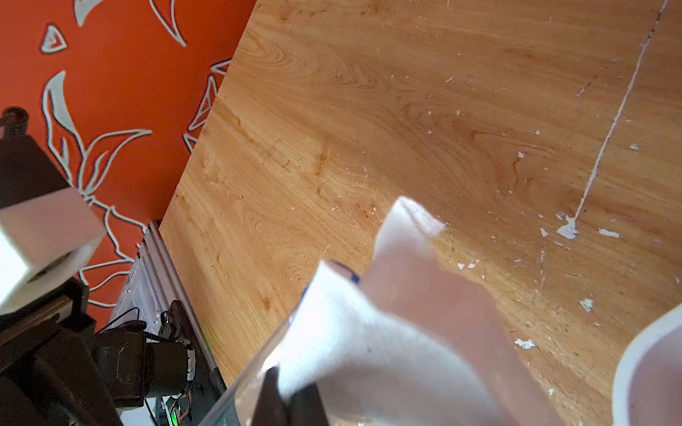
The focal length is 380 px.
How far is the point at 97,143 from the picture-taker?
61.8 centimetres

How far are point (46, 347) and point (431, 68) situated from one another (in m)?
0.35

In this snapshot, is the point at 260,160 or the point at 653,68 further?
the point at 260,160

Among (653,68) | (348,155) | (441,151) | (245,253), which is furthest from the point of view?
(245,253)

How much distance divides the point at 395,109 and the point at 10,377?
1.132 ft

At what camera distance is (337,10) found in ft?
1.55

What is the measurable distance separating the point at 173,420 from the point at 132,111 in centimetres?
47.1

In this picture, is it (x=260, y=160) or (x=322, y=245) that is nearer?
(x=322, y=245)

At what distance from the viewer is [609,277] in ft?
0.85

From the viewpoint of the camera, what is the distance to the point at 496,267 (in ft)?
0.99

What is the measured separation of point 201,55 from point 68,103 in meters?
0.24

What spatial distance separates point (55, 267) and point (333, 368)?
0.11 metres

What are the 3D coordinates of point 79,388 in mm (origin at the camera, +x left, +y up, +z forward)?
(107, -66, 149)

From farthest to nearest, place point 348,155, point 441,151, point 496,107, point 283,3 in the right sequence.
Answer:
point 283,3 > point 348,155 > point 441,151 > point 496,107

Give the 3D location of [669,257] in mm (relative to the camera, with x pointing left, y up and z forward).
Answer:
(-182, -21, 245)

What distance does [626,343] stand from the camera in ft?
0.83

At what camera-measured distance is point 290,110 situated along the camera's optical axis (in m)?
0.50

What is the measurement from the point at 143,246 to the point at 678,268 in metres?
0.78

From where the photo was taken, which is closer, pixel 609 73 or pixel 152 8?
pixel 609 73

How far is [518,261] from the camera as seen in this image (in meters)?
0.29

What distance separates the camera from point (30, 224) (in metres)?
0.11

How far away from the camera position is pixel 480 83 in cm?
33.2

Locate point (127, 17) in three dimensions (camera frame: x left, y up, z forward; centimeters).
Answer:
(35.2, 30.0, 55.6)
